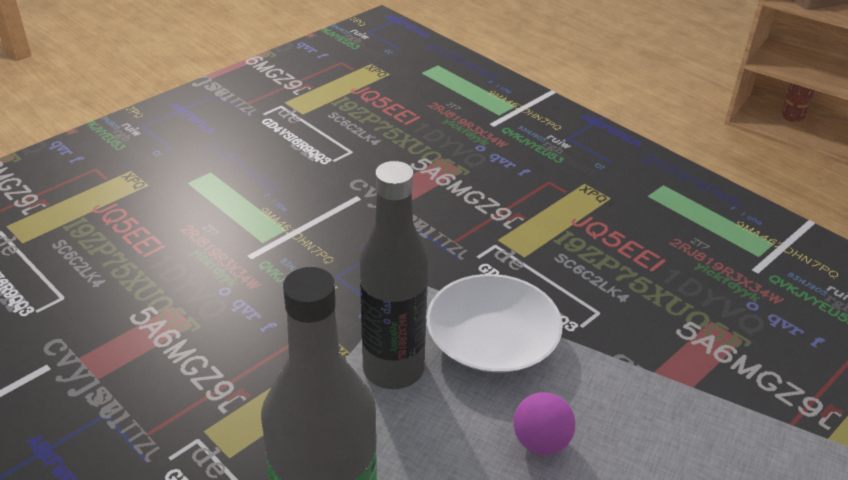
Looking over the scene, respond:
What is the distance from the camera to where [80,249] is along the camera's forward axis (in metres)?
1.004

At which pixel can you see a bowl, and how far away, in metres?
(494, 323), 0.925 metres

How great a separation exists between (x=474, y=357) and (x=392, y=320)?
12.5 cm

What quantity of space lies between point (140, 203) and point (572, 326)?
20.44 inches

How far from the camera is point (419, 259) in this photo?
778mm

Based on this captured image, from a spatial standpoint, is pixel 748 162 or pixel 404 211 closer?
pixel 404 211

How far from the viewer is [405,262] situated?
2.521 feet

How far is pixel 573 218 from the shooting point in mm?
1067

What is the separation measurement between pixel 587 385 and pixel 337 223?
34.9 centimetres

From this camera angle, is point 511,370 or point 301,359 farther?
point 511,370

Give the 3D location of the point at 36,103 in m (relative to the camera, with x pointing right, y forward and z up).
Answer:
(-1.027, 2.421, 0.362)

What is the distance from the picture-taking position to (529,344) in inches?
35.57

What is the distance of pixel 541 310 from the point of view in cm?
92.3

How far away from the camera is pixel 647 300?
96.5cm

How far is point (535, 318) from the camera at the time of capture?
3.029ft

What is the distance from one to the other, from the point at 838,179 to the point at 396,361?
1776 mm

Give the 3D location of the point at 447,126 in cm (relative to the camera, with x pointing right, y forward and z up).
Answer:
(3.1, 121.0, 15.0)

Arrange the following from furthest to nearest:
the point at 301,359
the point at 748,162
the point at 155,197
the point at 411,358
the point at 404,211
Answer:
the point at 748,162 > the point at 155,197 > the point at 411,358 > the point at 404,211 > the point at 301,359
